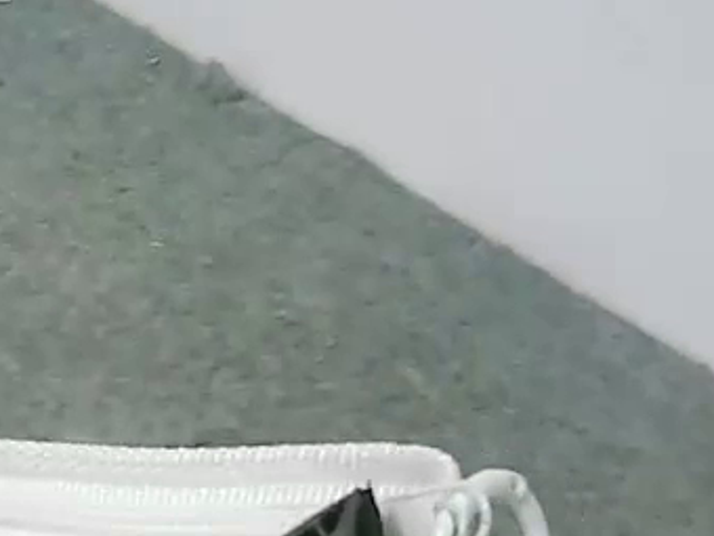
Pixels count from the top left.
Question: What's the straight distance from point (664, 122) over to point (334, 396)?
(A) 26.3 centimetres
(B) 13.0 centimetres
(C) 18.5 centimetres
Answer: C

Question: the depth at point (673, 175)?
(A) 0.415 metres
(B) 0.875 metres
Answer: A

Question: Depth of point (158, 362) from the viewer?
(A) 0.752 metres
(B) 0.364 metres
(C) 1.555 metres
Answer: B

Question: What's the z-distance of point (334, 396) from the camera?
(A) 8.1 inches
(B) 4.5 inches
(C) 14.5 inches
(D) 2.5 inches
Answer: C

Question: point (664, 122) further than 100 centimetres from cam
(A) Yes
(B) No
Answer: B

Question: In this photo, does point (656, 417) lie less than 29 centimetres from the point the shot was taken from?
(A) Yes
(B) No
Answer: B

